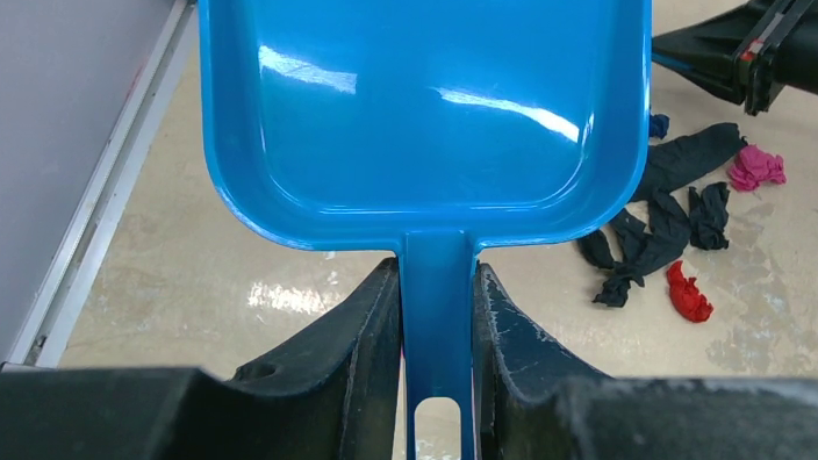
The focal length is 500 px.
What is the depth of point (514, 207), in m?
0.151
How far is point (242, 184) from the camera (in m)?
0.131
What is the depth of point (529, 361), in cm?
7.6
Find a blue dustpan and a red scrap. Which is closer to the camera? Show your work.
Blue dustpan: pixel (424, 34), depth: about 14.3 cm
Red scrap: pixel (690, 303), depth: about 43.3 cm
Depths: 14.3 < 43.3
Closer to the camera: blue dustpan
